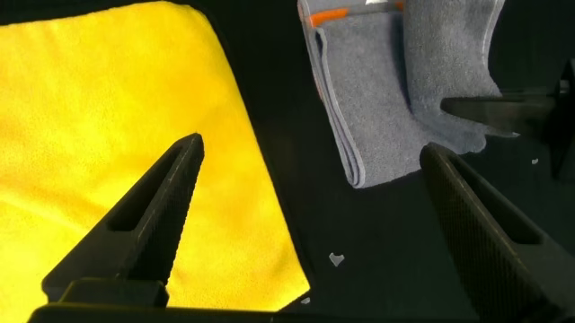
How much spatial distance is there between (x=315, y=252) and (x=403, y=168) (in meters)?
0.12

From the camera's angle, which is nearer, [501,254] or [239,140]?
[501,254]

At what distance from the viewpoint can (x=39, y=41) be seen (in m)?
0.20

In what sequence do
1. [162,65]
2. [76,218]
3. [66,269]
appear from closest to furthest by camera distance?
[66,269] < [76,218] < [162,65]

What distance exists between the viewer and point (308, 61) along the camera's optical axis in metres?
0.28

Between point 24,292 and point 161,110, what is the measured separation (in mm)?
152

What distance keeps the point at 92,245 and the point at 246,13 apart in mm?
248

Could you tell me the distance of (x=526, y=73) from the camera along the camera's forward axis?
38.0 centimetres

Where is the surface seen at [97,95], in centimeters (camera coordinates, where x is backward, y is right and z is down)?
(-21.1, -13.5, -4.8)

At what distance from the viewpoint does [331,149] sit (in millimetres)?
280

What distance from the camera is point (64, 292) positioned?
0.06 m

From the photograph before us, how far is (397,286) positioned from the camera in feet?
0.95

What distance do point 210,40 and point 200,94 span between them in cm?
4.8

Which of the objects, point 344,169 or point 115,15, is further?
point 344,169

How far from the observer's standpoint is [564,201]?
0.38 metres

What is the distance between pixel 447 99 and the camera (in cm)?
24.5

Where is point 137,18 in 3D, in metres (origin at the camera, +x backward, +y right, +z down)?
(-0.223, -0.112, -0.110)

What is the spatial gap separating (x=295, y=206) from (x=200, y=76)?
13.9 centimetres

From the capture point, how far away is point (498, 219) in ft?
0.27

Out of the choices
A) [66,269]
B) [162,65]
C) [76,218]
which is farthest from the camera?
[162,65]

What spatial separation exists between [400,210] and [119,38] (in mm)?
297

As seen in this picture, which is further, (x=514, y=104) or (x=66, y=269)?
(x=514, y=104)

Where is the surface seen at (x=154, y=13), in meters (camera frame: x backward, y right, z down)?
(-0.227, -0.101, -0.116)
